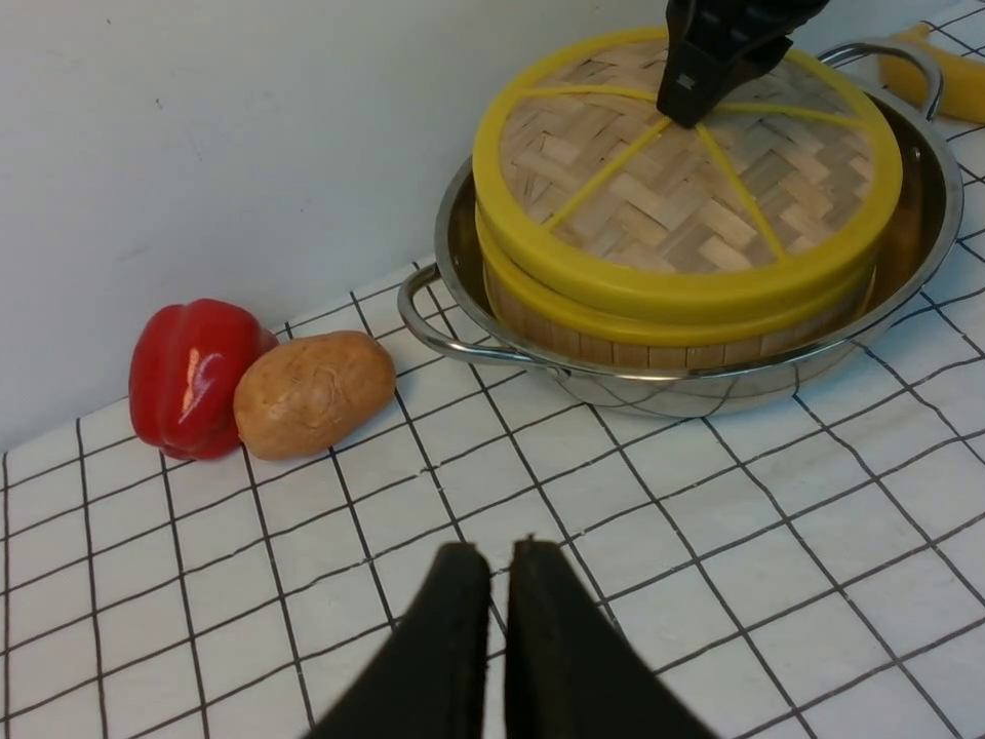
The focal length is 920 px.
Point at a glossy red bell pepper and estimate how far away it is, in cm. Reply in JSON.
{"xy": [201, 342], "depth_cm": 50.4}
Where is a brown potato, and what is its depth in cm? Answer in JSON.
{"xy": [315, 386], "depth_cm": 48.7}
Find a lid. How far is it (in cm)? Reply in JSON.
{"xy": [675, 224], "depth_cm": 44.9}
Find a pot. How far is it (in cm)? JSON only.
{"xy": [675, 393], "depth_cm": 44.7}
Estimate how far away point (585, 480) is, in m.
0.474
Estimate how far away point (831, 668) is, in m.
0.387
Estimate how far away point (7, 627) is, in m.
0.484
